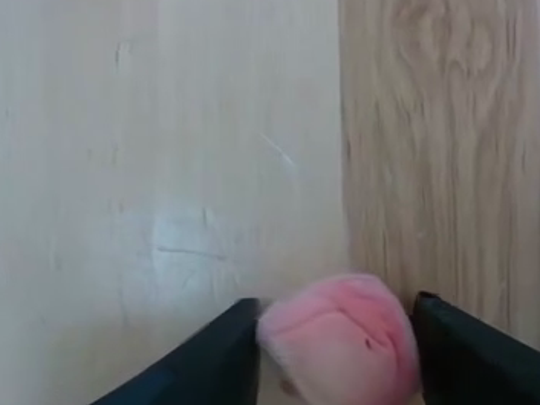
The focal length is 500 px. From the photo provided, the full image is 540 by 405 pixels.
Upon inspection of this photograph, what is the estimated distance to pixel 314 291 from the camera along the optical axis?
96 millimetres

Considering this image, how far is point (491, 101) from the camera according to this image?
0.11 metres

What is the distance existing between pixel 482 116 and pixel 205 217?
0.219 ft

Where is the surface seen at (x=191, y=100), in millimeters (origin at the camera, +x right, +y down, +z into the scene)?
(-18, -24, 117)

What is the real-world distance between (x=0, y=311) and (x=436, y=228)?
0.10 m

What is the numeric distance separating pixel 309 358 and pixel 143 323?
0.139 feet

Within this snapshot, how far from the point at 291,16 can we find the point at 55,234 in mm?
75

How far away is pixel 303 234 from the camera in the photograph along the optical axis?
111 mm

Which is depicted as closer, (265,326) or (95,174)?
(265,326)

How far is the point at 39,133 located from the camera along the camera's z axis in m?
0.12

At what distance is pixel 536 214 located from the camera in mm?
107

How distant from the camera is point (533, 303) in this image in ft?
0.34

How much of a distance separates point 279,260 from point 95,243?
0.139 feet

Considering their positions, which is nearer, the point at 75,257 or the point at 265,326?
the point at 265,326

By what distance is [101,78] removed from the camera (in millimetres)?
120

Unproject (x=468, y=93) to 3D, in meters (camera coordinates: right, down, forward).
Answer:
(0.045, -0.025, 0.112)

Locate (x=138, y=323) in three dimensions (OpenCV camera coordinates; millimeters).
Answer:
(-30, 27, 112)

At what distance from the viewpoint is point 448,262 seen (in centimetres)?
10.8

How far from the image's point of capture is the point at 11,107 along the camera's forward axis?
12.1 centimetres

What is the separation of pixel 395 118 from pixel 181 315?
66mm

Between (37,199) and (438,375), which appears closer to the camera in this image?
(438,375)
